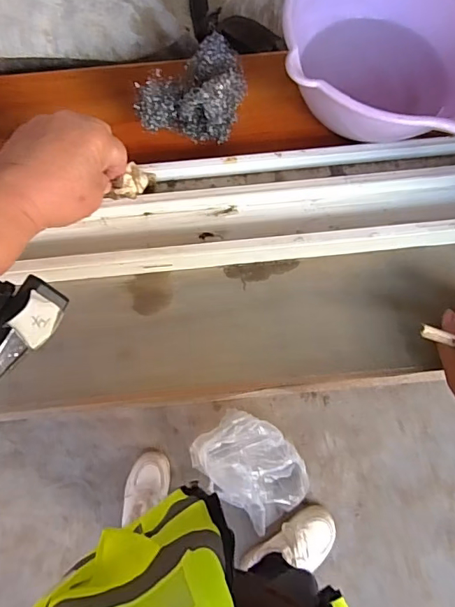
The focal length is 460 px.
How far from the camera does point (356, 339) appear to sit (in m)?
0.395

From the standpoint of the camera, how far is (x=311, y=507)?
1.191 metres

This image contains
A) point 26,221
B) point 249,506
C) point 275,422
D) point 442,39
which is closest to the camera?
point 26,221

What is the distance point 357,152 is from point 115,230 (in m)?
0.219

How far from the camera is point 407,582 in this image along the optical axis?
117.5 cm

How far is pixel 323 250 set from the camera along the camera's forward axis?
1.211 feet

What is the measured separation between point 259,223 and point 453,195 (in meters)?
0.167

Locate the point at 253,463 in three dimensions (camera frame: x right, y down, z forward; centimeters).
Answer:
(5.6, 36.2, 113.5)

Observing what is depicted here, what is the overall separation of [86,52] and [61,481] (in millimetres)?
1066

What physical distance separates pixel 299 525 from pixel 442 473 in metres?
0.370

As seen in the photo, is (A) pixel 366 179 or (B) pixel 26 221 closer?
(B) pixel 26 221

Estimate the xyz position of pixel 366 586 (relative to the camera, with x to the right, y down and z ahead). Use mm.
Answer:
(308, 626, 1164)

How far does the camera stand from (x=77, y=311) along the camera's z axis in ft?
1.248

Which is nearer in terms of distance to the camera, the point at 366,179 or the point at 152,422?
the point at 366,179

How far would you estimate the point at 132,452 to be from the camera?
1.234m

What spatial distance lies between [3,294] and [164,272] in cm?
15.8

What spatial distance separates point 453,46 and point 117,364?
38.5 centimetres

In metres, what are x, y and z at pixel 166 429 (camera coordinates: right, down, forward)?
(-0.165, 0.326, 1.260)

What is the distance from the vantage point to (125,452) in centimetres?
122.8

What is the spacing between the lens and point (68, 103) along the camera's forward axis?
0.409 metres

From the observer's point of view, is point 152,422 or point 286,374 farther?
point 152,422

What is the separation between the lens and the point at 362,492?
1.214 meters

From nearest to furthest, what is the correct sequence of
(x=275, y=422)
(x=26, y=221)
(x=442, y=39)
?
(x=26, y=221), (x=442, y=39), (x=275, y=422)
